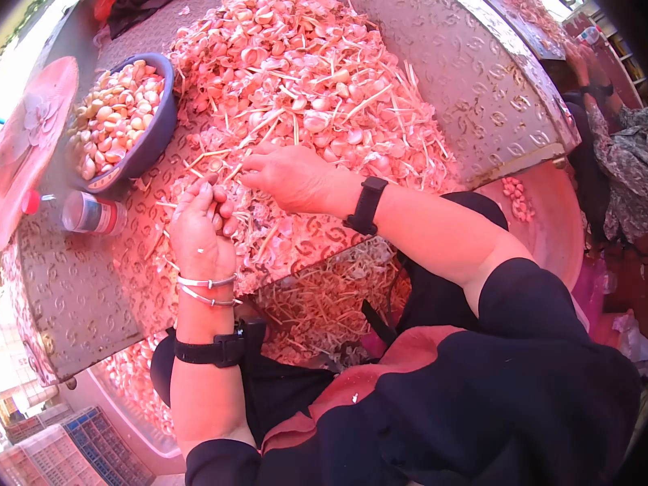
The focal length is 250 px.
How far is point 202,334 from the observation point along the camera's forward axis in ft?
0.692

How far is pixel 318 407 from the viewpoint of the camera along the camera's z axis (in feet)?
0.902

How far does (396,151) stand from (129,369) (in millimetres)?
759

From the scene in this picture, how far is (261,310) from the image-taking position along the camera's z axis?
689 millimetres

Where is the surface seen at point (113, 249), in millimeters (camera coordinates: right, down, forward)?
(-405, 9, 355)

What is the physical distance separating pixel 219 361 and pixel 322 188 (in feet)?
0.715

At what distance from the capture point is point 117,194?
360 millimetres

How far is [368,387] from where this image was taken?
268 mm

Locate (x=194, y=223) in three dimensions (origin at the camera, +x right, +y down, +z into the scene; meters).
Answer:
(-0.123, -0.020, 0.215)

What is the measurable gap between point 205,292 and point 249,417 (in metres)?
0.202

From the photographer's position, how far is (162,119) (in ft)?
0.955

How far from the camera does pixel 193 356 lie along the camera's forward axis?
0.672 ft

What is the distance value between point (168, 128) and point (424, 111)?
17.30 inches

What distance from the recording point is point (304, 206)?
0.289 metres

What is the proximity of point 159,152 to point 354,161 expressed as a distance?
341mm

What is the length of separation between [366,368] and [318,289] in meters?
0.388

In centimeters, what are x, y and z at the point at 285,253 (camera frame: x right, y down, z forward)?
(-5.5, 1.5, 36.1)

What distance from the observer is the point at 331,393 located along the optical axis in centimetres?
30.5
